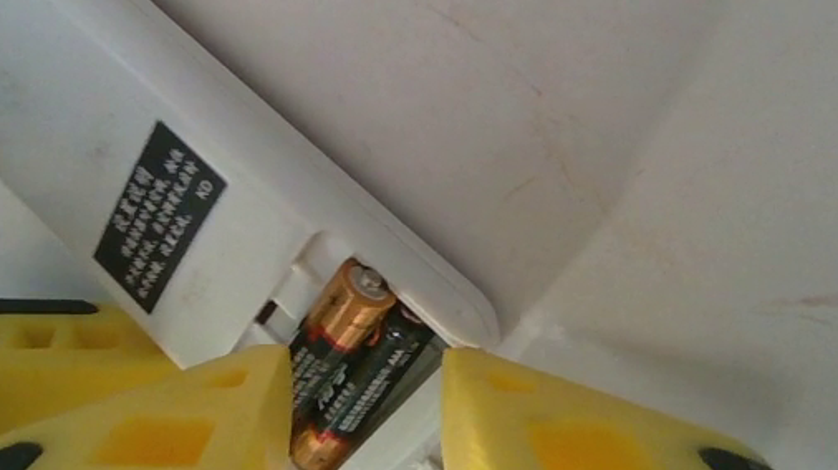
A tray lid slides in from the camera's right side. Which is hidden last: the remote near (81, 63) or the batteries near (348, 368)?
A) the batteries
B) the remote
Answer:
B
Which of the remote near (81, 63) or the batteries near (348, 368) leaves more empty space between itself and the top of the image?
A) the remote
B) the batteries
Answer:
B
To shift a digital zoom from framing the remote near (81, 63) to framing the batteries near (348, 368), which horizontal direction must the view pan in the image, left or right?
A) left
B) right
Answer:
B
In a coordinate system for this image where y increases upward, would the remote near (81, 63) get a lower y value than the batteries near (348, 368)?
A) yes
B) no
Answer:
B
